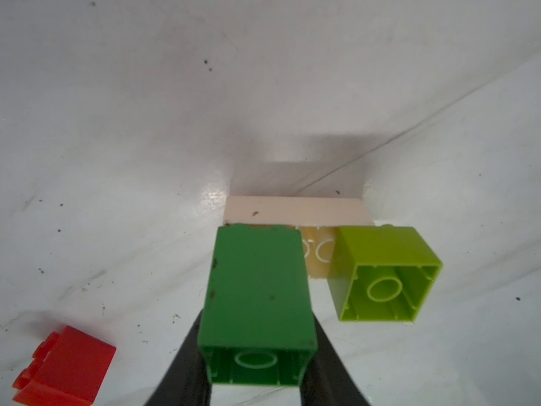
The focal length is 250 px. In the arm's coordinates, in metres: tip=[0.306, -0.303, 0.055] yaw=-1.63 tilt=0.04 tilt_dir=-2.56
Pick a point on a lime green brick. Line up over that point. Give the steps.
Lime green brick: pixel (385, 267)
Spot straight below the gripper: (257, 322)
Offset right in the picture ≈ 0.046 m
Offset up in the picture ≈ 0.022 m
Picture right, in the arm's axes = (cos(yaw), sin(yaw)) = (cos(-1.63), sin(-1.63)) = (-0.059, -0.998)
Picture up, in the arm's axes = (-sin(yaw), cos(yaw)) = (0.998, -0.059)
Move = offset right × picture right + offset up × picture up = 0.046 × (-0.059, -0.998) + 0.022 × (0.998, -0.059) = (0.019, -0.047) m
Target = tip + move = (0.306, -0.303) + (0.019, -0.047) = (0.325, -0.350) m
Length of the move = √(0.019² + (-0.047)²) = 0.051 m
Lined up already (within 0.02 m)? 0.051 ≥ 0.02, so no
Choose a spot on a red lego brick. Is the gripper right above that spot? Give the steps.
Red lego brick: pixel (59, 381)
Spot straight below the gripper: (257, 322)
Offset right in the picture ≈ -0.121 m
Offset up in the picture ≈ -0.083 m
Picture right, in the arm's axes = (cos(yaw), sin(yaw)) = (cos(-1.63), sin(-1.63)) = (-0.059, -0.998)
Picture up, in the arm's axes = (-sin(yaw), cos(yaw)) = (0.998, -0.059)
Move = offset right × picture right + offset up × picture up = -0.121 × (-0.059, -0.998) + (-0.083) × (0.998, -0.059) = (-0.076, 0.126) m
Target = tip + move = (0.306, -0.303) + (-0.076, 0.126) = (0.230, -0.177) m
Length of the move = √((-0.076)² + 0.126²) = 0.147 m
Lined up (within 0.02 m)? 0.147 ≥ 0.02, so no
